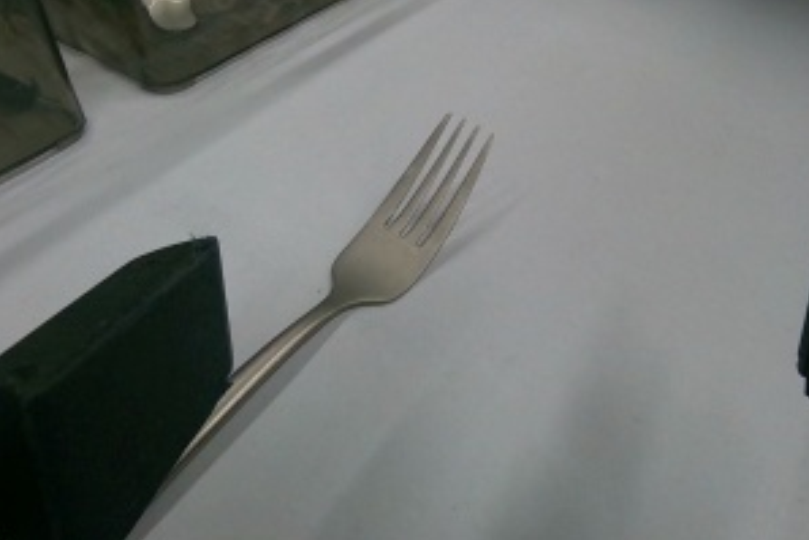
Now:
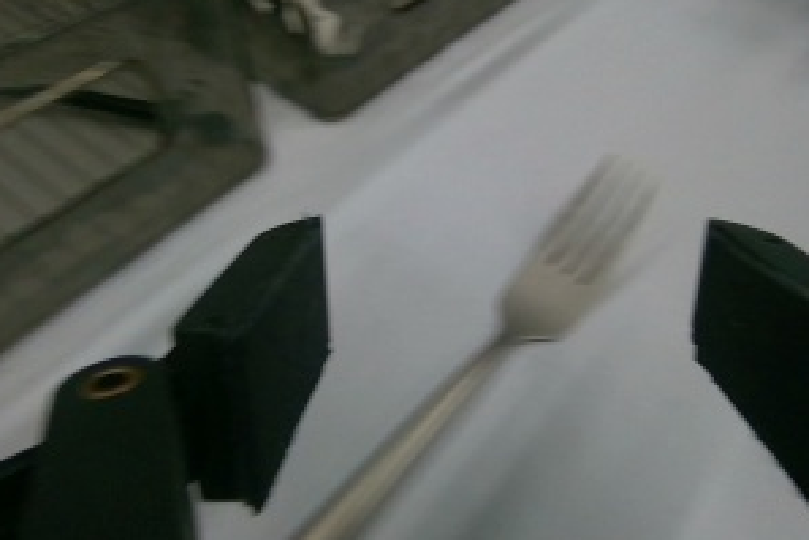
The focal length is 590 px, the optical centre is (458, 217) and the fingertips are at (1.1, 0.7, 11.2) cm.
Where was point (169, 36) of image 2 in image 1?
out of view
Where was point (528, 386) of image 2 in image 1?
[353, 350]
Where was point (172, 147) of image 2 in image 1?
out of view
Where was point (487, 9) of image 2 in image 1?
out of view
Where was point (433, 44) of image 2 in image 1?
[282, 21]
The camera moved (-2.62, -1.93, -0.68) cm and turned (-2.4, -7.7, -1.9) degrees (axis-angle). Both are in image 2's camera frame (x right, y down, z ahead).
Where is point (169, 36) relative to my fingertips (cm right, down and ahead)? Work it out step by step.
Match in image 1: out of view, so can't triangulate
Depth by eye ≈ 15.7 cm
Right of the camera = (x - centre x) × depth / focal length = (169 - 458) × 15.7 / 590 = -7.7 cm
Down from the camera = (y - centre y) × depth / focal length = (36 - 217) × 15.7 / 590 = -4.8 cm
From the fingertips = (right, down, depth) - fingertips = (-7.7, -4.8, 15.7) - (1.1, 0.7, 11.2) = (-8.8, -5.5, 4.5) cm
Between the fingers? no
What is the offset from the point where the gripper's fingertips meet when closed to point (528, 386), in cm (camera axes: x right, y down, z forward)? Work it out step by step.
Match in image 1: (353, 350)
Lens distortion: small
Without the rotation = (353, 350) rotated by (2.4, 7.7, 1.9) degrees = (430, 320)
Shift in x = 430 - 528 = -98 px
Pixels from centre = 430 - 458 = -28 px
Depth = (focal length × move right - pixels from centre × move ahead) / shift = (590 × (-2.62) - (-28) × (-0.68)) / (-98) = (-1545.8 - 19.04) / (-98) = -1564.84 / (-98) = 16.0 cm
Right of the camera = (x - centre x) × depth / focal length = (528 - 458) × 16.0 / 590 = 1.9 cm
Down from the camera = (y - centre y) × depth / focal length = (386 - 217) × 16.0 / 590 = 4.6 cm
From the fingertips = (right, down, depth) - fingertips = (1.9, 4.6, 16.0) - (1.1, 0.7, 11.2) = (0.8, 3.9, 4.8) cm
Between the fingers? no
